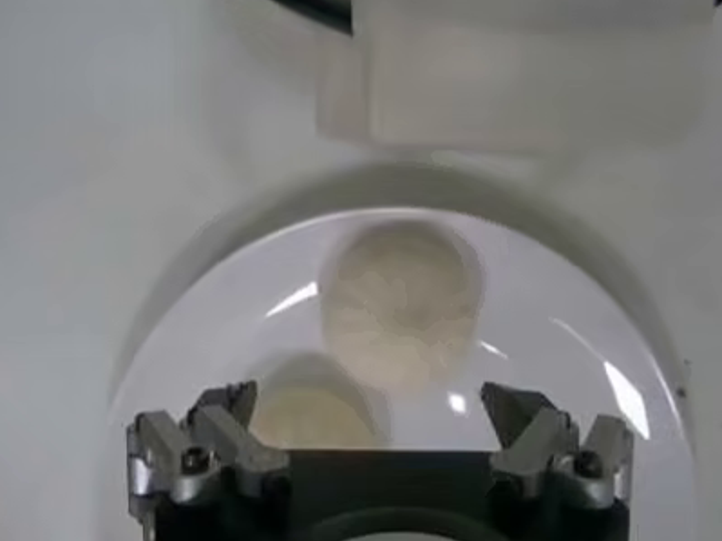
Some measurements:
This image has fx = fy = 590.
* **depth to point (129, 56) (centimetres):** 32.4
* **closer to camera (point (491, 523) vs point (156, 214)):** point (491, 523)
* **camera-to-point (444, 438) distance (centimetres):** 32.8
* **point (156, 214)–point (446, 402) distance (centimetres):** 19.1
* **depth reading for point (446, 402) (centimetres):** 32.7
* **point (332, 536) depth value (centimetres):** 13.2
